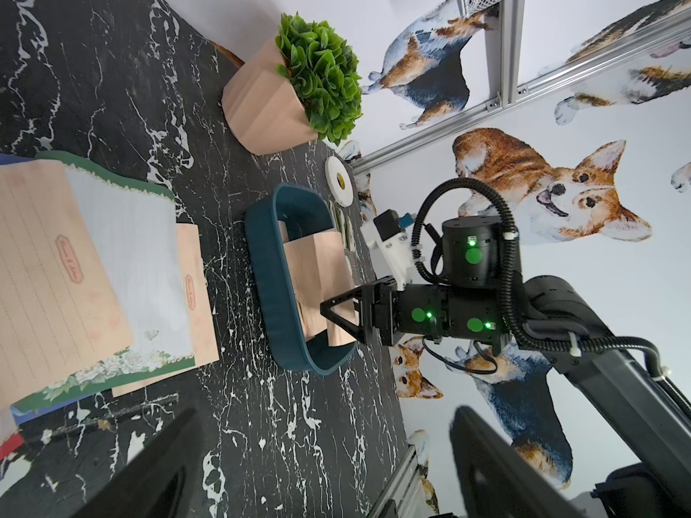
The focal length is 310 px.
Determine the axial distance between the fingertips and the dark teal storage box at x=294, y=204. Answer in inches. 15.6 inches
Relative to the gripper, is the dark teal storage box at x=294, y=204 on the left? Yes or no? yes
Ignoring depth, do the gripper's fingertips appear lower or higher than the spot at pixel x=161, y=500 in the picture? higher
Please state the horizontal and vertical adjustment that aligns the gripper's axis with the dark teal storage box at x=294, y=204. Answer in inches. 2.1 inches to the left and 2.7 inches down
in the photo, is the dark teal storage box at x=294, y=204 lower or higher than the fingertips higher
